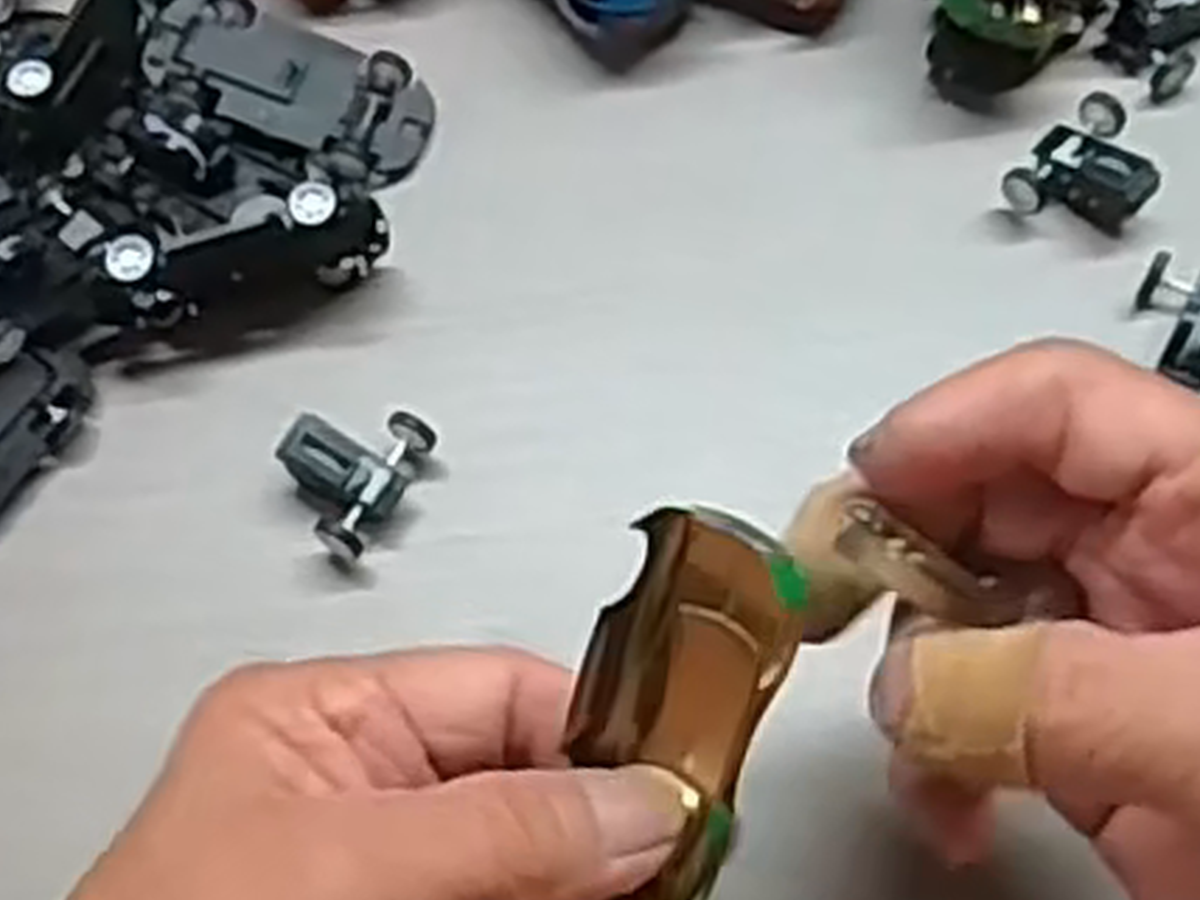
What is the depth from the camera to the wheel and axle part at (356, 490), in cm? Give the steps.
Opposite edges: (275, 451), (436, 451)
Real size across the line of sight ≈ 3.3 cm
Size in the image = 436 − 275 = 161 px
Focal length ≈ 1610 px
Distance from the camera = focal length × real size ÷ size in the image = 1610 × 3.3 ÷ 161 = 33.0 cm
